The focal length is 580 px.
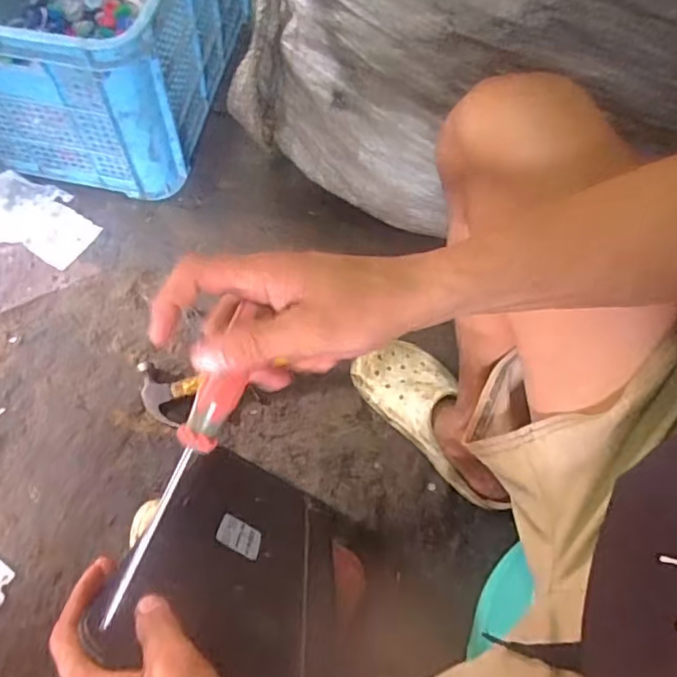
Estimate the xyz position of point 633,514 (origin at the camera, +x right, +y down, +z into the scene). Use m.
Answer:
(0.178, 0.106, 0.379)

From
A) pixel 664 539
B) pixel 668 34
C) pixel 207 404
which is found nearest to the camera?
pixel 207 404

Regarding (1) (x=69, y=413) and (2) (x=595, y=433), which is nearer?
(2) (x=595, y=433)

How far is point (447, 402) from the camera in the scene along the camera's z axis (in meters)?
0.727

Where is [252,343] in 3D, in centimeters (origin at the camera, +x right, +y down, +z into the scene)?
(-4.5, 0.2, 29.5)

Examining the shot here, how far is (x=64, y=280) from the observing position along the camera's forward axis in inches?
31.98

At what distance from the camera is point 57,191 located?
2.867 ft

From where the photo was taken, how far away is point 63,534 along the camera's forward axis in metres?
0.694

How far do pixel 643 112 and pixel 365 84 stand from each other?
29.4 centimetres

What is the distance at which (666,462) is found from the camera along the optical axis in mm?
360

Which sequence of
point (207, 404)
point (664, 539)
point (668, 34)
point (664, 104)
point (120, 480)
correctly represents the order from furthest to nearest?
point (120, 480)
point (664, 104)
point (668, 34)
point (664, 539)
point (207, 404)

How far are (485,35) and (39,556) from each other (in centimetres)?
73.5

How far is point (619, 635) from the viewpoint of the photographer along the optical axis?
35.6 cm

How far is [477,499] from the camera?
729 mm

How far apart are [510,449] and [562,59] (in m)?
0.338

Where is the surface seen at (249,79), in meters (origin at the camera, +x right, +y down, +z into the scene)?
(-0.105, -0.303, 0.644)

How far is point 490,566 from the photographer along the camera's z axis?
740mm

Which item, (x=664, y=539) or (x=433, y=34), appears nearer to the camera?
(x=664, y=539)

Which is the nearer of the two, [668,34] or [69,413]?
[668,34]

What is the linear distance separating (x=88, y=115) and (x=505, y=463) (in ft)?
2.156

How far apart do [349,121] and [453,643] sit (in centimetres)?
63.5

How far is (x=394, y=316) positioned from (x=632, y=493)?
0.655ft

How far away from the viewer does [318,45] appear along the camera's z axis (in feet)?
2.209
